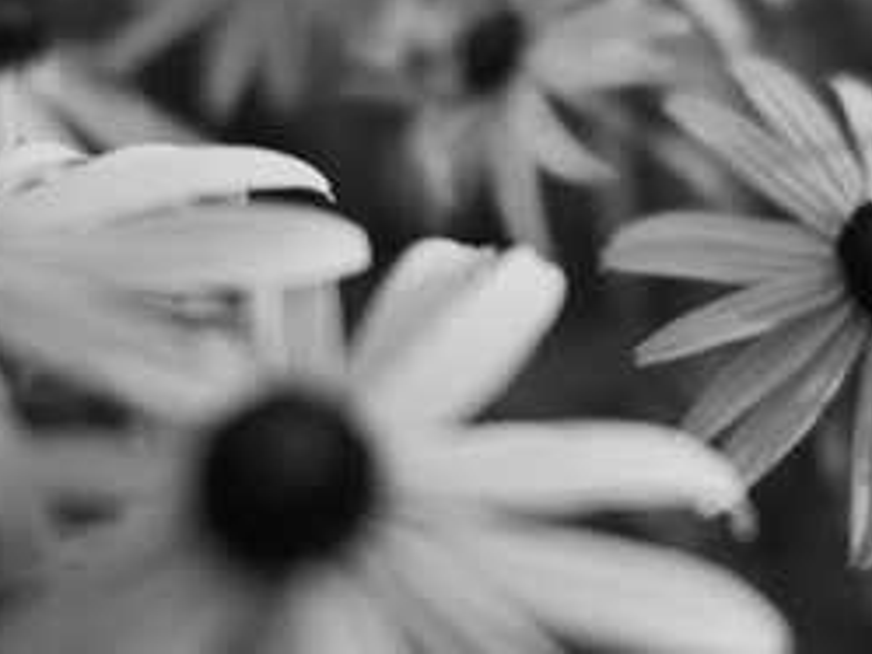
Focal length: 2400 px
Input: What's the camera depth reading for the dark disc floret seen at x=288, y=484? No need to be exact.
Output: 21 centimetres
Input: How long is the white petal seen at x=215, y=250 physically? No need to be exact.
Output: 3 centimetres
Input: So how far is the daisy-like flower seen at x=859, y=288 from the dark disc floret seen at x=288, y=484? No need to be exact.
Output: 9 centimetres
Input: What depth would a depth sensor at the camera report for the daisy-like flower seen at x=859, y=288? No need to be exact.
Output: 28 centimetres
